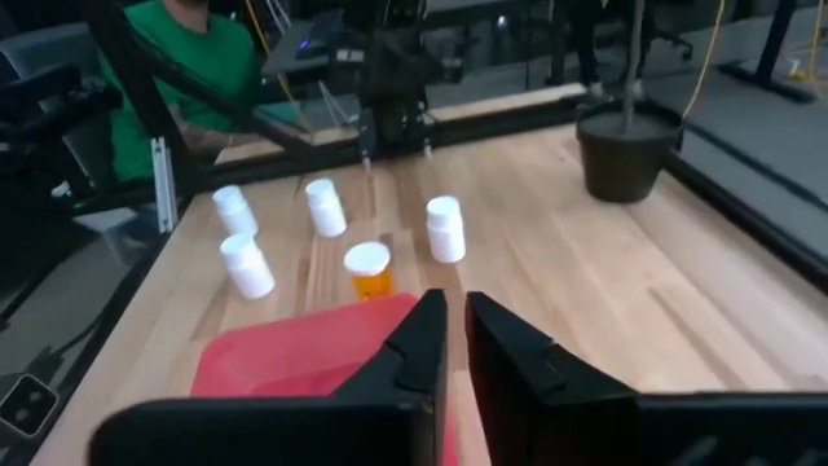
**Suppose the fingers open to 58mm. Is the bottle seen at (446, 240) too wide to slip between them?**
no

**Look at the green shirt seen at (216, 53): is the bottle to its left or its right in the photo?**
right

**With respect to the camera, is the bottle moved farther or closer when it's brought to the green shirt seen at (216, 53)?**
farther

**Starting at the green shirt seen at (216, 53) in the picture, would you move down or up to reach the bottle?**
down

